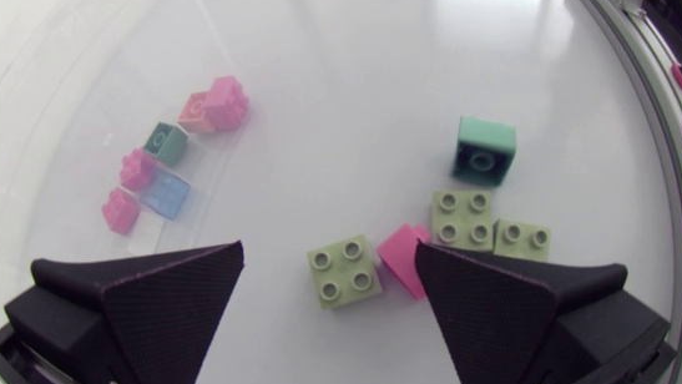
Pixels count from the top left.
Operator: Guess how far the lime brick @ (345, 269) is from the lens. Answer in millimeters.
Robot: It's 131 millimeters away.
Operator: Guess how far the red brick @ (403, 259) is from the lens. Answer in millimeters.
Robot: It's 108 millimeters away.
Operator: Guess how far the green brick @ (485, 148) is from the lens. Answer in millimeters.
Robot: It's 124 millimeters away.
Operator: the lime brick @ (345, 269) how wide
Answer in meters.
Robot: Around 0.031 meters across.
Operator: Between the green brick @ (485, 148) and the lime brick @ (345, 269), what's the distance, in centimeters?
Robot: Best guess: 9.1 centimeters.
